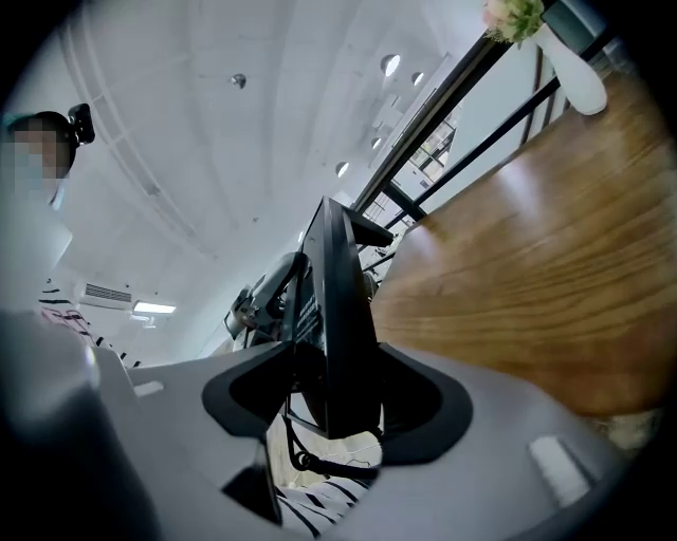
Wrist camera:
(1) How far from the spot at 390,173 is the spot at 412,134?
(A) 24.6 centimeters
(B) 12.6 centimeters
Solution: A
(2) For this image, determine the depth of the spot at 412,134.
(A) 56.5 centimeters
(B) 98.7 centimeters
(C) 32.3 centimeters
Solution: A
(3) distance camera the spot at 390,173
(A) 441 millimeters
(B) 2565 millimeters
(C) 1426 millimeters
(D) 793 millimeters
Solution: D
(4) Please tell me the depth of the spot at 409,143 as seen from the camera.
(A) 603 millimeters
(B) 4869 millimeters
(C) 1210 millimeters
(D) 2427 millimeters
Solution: A
